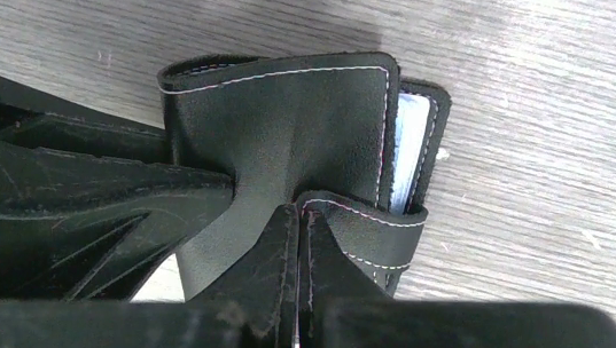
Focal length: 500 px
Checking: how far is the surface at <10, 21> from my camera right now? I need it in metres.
approximately 0.149m
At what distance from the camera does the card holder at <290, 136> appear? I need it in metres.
approximately 0.140m
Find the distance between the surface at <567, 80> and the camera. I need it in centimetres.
approximately 14.2cm
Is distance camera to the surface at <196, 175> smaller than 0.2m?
yes
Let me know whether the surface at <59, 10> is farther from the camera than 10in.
no
